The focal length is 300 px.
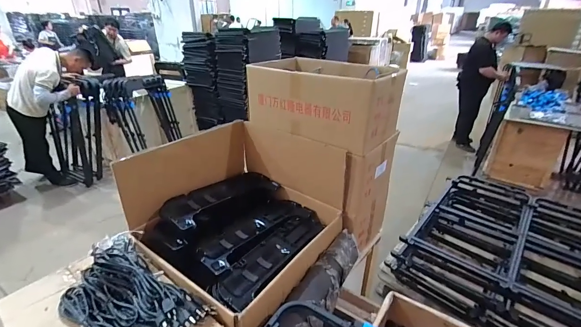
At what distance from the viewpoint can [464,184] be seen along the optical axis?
2.50 m

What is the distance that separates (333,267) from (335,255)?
0.174ft

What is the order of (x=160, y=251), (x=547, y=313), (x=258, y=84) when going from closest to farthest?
(x=160, y=251)
(x=258, y=84)
(x=547, y=313)

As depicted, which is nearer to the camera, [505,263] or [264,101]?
[264,101]

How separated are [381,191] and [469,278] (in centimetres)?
83.5

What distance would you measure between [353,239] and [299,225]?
0.686 feet

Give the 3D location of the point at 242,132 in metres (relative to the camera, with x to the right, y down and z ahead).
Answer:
(-0.215, -0.137, 1.327)

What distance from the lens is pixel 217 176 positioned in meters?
1.29

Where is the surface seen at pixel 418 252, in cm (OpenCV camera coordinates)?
(77.4, 53.9, 178.5)

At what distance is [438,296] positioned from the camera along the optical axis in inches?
67.35

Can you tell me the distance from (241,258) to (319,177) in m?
0.42

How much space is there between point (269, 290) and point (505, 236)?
1.76m

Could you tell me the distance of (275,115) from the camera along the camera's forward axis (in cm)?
118.7

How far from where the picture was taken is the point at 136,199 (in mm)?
1016

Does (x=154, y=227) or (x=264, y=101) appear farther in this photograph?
(x=264, y=101)

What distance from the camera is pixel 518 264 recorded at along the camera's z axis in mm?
1846

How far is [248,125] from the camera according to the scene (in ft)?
4.27

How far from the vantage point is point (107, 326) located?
731mm

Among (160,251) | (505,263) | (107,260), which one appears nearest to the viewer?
(107,260)

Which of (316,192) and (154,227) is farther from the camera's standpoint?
(316,192)

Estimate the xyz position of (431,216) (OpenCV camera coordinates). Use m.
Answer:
(0.971, 0.366, 2.041)

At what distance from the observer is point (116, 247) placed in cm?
91.4

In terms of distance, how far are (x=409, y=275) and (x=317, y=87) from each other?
54.94 inches
